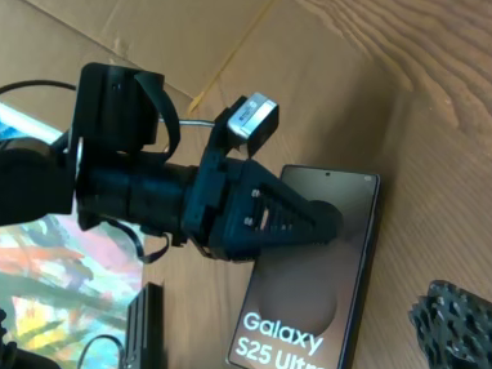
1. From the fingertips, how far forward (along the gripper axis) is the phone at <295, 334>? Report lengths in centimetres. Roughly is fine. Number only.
15
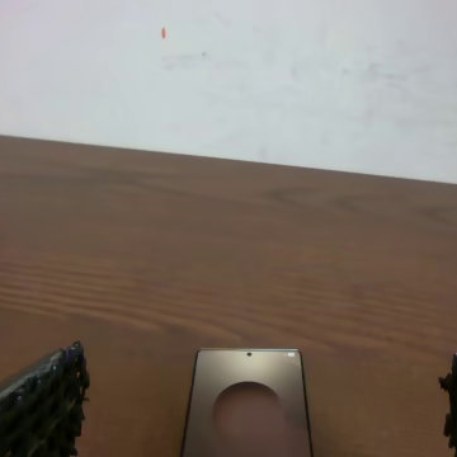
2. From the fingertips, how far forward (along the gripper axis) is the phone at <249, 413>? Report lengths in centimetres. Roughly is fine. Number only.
12
